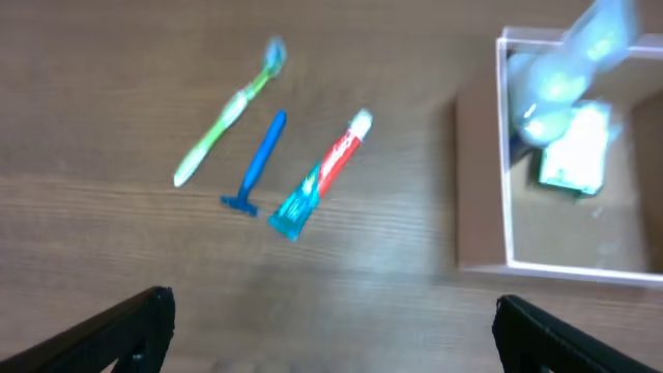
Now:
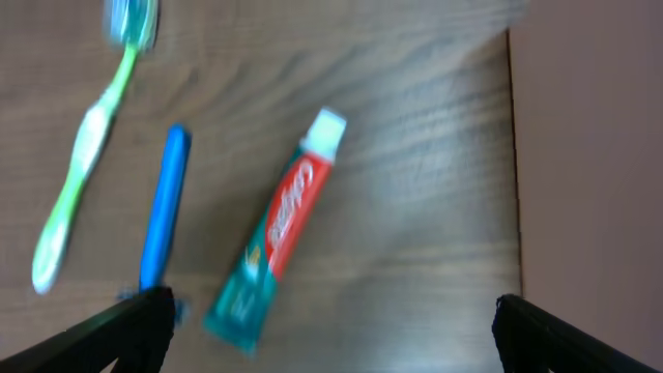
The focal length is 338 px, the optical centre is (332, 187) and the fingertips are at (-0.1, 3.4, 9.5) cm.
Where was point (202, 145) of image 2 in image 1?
[291, 128]
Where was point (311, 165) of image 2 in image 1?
[351, 138]
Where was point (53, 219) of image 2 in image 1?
[199, 145]
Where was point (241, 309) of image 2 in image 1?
[295, 211]
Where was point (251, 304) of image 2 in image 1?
[302, 208]
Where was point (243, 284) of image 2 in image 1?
[300, 196]
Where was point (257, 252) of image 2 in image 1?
[312, 178]
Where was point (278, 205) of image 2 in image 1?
[329, 156]
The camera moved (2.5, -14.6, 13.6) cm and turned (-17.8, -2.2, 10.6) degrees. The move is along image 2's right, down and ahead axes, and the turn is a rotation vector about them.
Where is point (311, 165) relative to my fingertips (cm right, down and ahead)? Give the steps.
Match in image 1: (351, 138)
Lens distortion: small
Without the rotation = (351, 138) rotated by (17.8, 2.2, -10.6) degrees = (346, 18)
Disparity in y = 18 − 165 = -147 px
Pixels from centre = 18 − 187 = -169 px
Depth = (focal length × move down − pixels from centre × move ahead) ÷ disparity = (338 × (-14.6) − (-169) × 13.6) ÷ (-147) = (-4934.8 − (-2298.4)) ÷ (-147) = -2636.4 ÷ (-147) = 17.9 cm
Right of the camera = (x − centre x) × depth ÷ focal length = (311 − 332) × 17.9 ÷ 338 = -1.1 cm
Down from the camera = (y − centre y) × depth ÷ focal length = (165 − 187) × 17.9 ÷ 338 = -1.2 cm
Offset = (right, down, depth) − fingertips = (-1.1, -1.2, 17.9) − (-0.1, 3.4, 9.5) = (-1.0, -4.6, 8.4) cm
Is that point where the fingertips would close? no
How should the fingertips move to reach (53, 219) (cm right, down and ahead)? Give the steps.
Match in image 1: (199, 145)
Lens distortion: small
Without the rotation = (199, 145) rotated by (17.8, 2.2, -10.6) degrees = (188, 59)
Disparity in y = 59 − 219 = -160 px
Pixels from centre = 59 − 187 = -128 px
Depth = (focal length × move down − pixels from centre × move ahead) ÷ disparity = (338 × (-14.6) − (-128) × 13.6) ÷ (-160) = (-4934.8 − (-1740.8)) ÷ (-160) = -3194 ÷ (-160) = 20.0 cm
Right of the camera ≈ -16.8 cm
Down from the camera ≈ 1.9 cm
Offset = (right, down, depth) − fingertips = (-16.8, 1.9, 20.0) − (-0.1, 3.4, 9.5) = (-16.7, -1.5, 10.5) cm
Is that point where the fingertips would close? no
